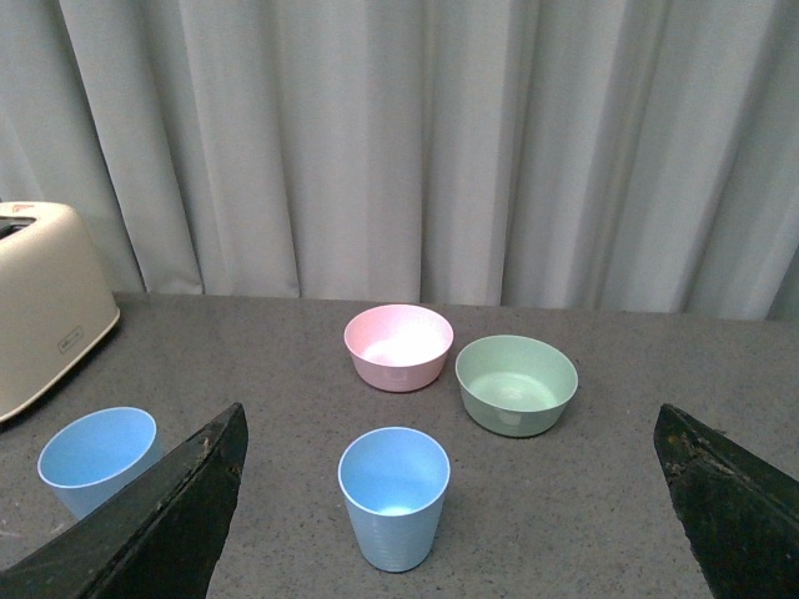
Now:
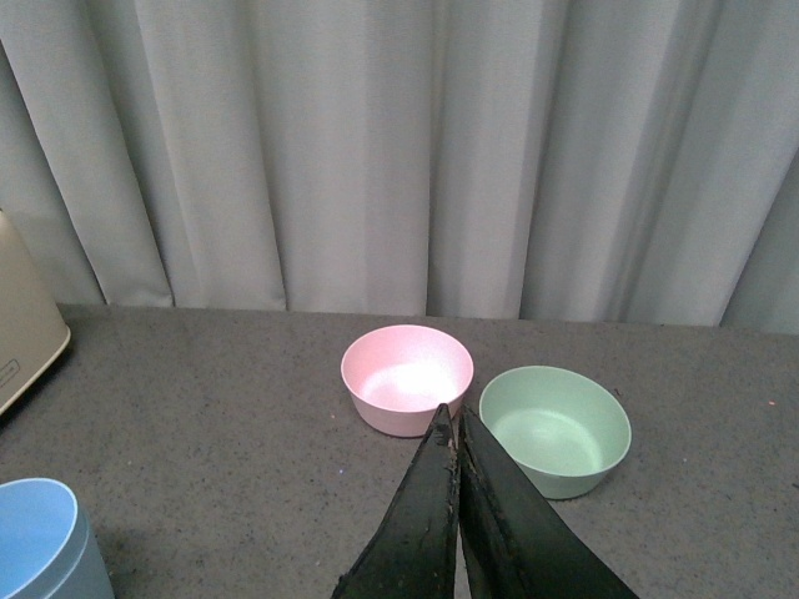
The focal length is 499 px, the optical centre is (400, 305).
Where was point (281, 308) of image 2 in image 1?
[295, 296]
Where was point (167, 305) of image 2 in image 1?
[198, 292]
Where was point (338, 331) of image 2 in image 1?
[344, 313]
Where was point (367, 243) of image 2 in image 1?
[369, 238]
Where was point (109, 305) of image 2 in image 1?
[149, 292]
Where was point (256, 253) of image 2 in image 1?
[275, 247]
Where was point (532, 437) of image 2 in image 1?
[501, 393]
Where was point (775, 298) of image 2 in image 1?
[725, 289]
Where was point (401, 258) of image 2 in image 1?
[397, 251]
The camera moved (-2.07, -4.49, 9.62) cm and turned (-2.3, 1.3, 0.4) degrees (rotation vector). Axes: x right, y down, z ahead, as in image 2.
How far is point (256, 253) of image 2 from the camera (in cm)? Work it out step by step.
In image 1: (275, 247)
Lens distortion: small
With the camera's turn undone = (275, 247) rotated by (2.3, -1.3, -0.4) degrees = (262, 227)
Disparity in y = 227 - 253 = -26 px
Pixels from centre = 227 - 305 = -78 px
Depth = (focal length × move down - pixels from centre × move ahead) / disparity = (499 × (-4.49) - (-78) × 9.62) / (-26) = (-2240.51 - (-750.36)) / (-26) = -1490.15 / (-26) = 57.3 cm
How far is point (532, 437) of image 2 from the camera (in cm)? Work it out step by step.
In image 1: (501, 393)
Lens distortion: small
With the camera's turn undone = (501, 393) rotated by (2.3, -1.3, -0.4) degrees = (489, 371)
Disparity in y = 371 - 437 = -66 px
Pixels from centre = 371 - 305 = 66 px
Depth = (focal length × move down - pixels from centre × move ahead) / disparity = (499 × (-4.49) - 66 × 9.62) / (-66) = (-2240.51 - 634.92) / (-66) = -2875.43 / (-66) = 43.6 cm
